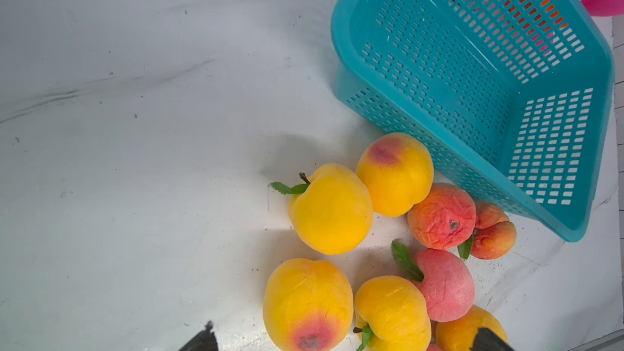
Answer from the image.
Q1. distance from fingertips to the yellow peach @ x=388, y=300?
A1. The fingertips are 5.9 in from the yellow peach @ x=388, y=300.

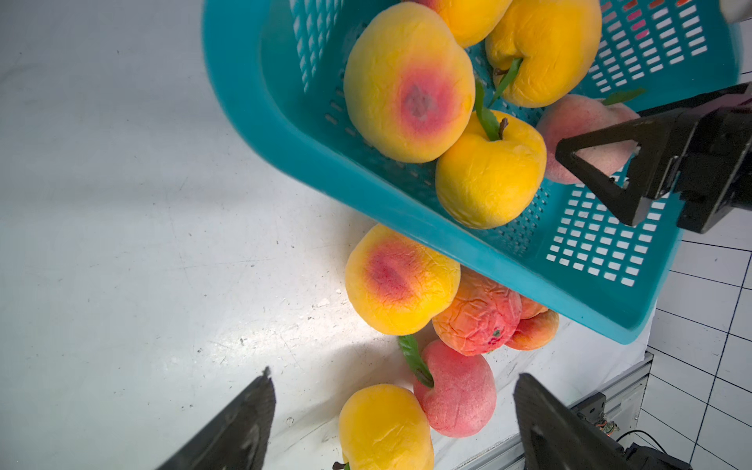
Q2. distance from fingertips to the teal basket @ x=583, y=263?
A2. The fingertips are 10.6 in from the teal basket @ x=583, y=263.

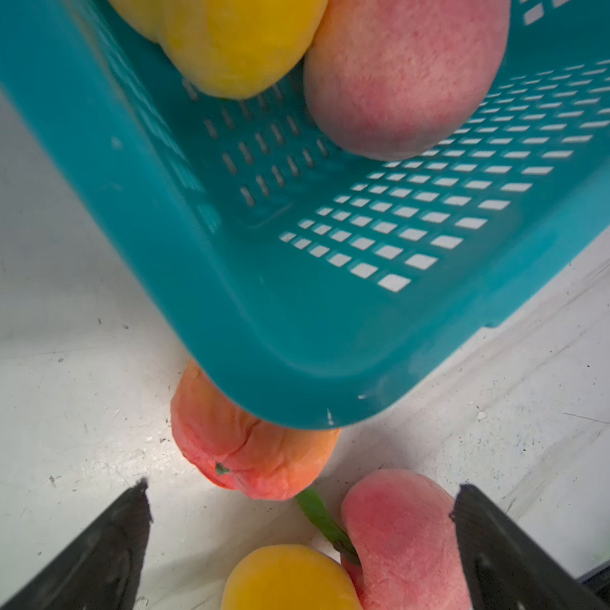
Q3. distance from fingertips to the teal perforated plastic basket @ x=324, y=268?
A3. The fingertips are 2.5 in from the teal perforated plastic basket @ x=324, y=268.

